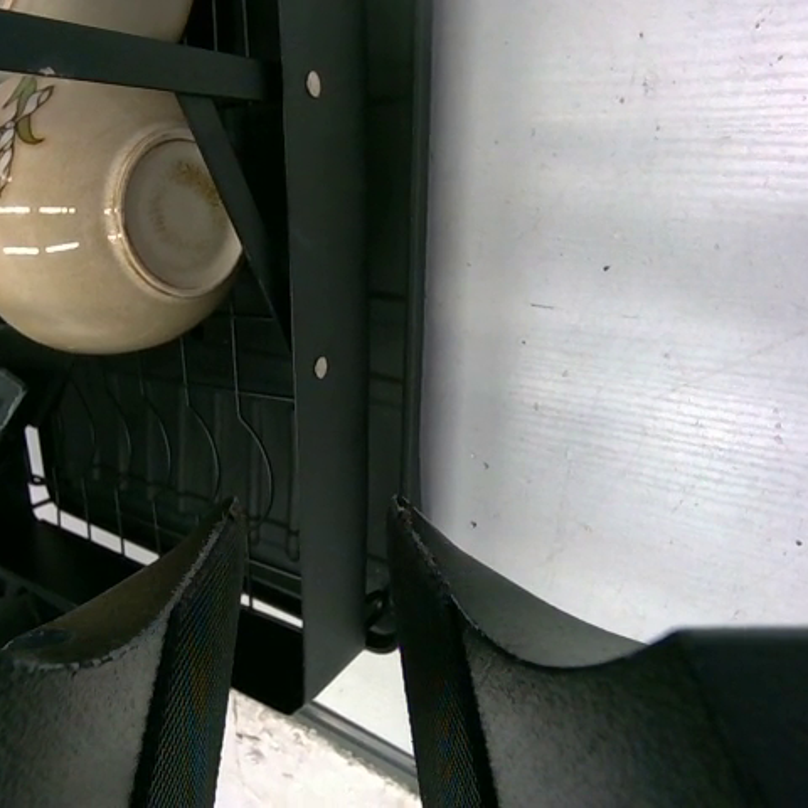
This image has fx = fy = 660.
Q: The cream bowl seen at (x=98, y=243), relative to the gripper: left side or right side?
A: Left
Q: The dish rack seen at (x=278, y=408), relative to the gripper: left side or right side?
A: Left
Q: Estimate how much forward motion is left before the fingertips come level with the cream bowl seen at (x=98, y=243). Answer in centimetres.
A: 10.4 cm
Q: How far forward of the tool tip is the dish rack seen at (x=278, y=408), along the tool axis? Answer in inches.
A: 5.7 in
